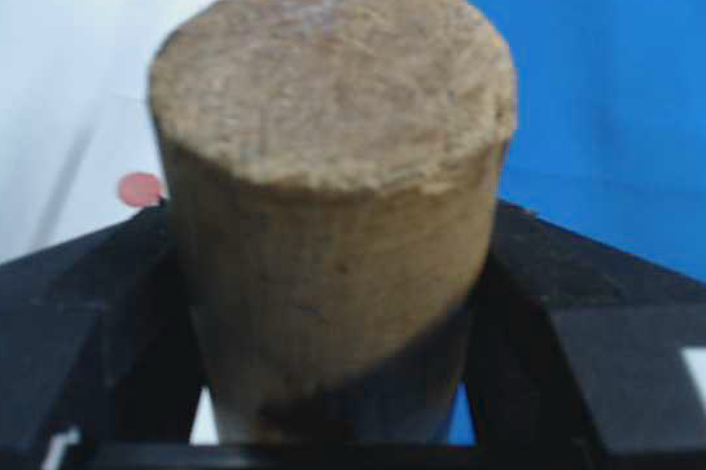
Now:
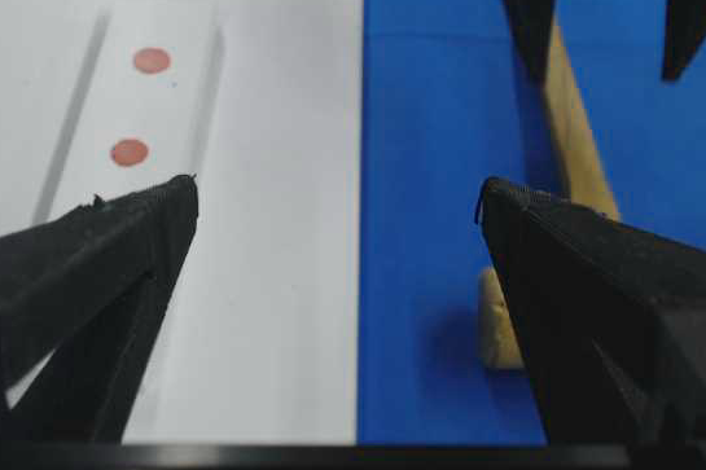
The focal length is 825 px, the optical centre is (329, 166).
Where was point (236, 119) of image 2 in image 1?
hidden
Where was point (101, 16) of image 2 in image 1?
[89, 122]
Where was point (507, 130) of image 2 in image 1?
hidden
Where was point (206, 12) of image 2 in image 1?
hidden
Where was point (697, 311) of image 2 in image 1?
on the gripper
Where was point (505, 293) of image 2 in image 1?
on the gripper
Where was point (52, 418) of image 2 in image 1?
on the gripper
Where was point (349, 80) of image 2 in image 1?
hidden
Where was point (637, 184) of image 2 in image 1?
out of view
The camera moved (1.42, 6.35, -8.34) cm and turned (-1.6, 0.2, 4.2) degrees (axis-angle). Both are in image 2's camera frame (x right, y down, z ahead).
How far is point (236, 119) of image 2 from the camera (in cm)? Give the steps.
In image 1: hidden, so can't triangulate
Depth ≈ 43.7 cm
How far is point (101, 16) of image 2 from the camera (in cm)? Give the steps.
In image 1: (89, 122)
Lens distortion: small
Without the rotation = (89, 122) rotated by (1.6, -0.2, -4.2) degrees = (82, 117)
Disparity in y = 117 - 16 = 101 px
Pixels from centre = 117 - 166 = -49 px
Depth = (focal length * move down - pixels from centre * move ahead) / disparity = (825 * 6.35 - (-49) * (-8.34)) / 101 = (5238.75 - 408.66) / 101 = 4830.09 / 101 = 47.8 cm
